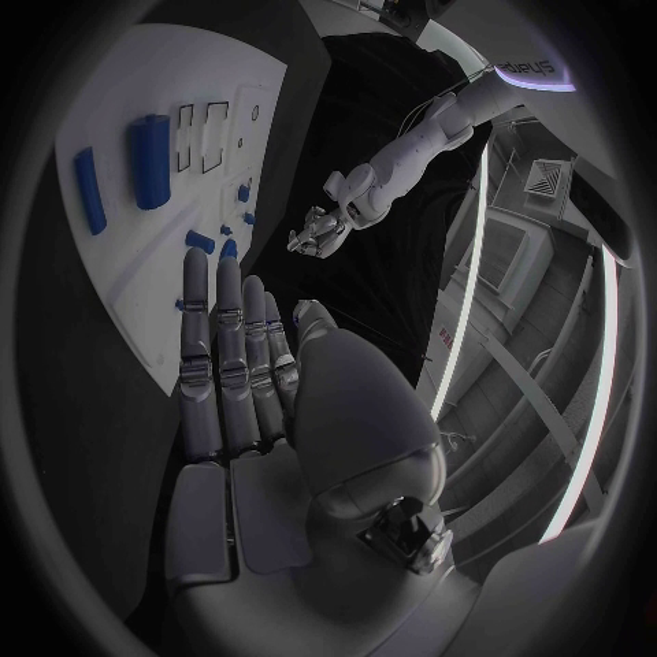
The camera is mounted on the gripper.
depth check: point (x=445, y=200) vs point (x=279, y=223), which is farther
Point (x=445, y=200).

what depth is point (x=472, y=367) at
213.8 cm.

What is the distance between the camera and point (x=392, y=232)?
95.6 cm.

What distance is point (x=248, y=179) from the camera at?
30.9 cm.

